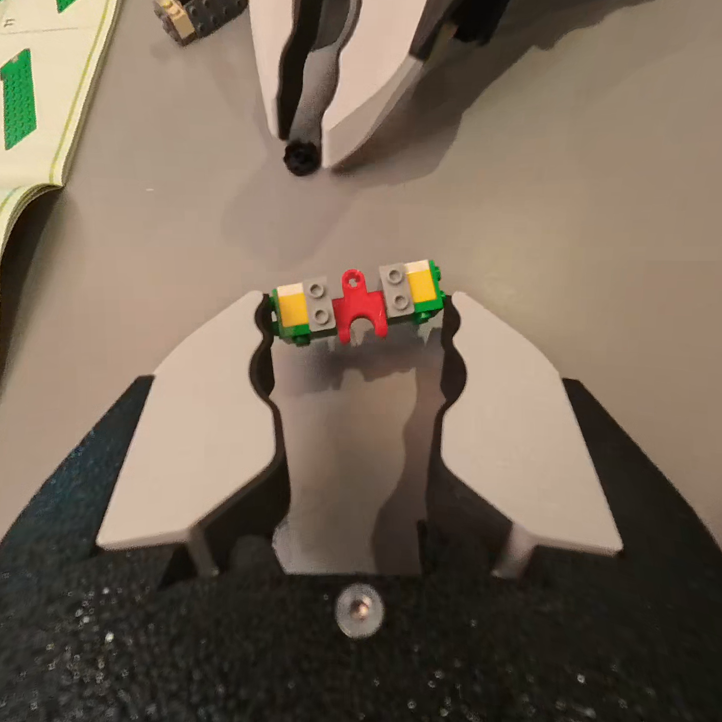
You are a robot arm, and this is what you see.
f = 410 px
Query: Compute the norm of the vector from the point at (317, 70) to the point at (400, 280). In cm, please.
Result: 14.1
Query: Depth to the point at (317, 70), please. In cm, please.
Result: 19.1
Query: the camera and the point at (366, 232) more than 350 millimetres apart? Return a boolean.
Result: false
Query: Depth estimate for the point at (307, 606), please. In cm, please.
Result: 5.3
